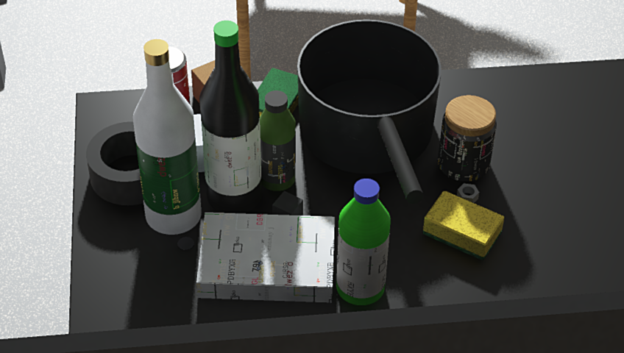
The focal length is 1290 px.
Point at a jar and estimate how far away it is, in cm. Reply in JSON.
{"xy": [467, 138], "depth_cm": 173.0}
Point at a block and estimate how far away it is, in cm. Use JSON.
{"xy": [288, 205], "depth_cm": 172.2}
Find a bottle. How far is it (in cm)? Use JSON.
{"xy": [166, 148], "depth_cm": 160.3}
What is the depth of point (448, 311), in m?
1.169
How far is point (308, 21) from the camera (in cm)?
329.6
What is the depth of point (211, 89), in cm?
160.7
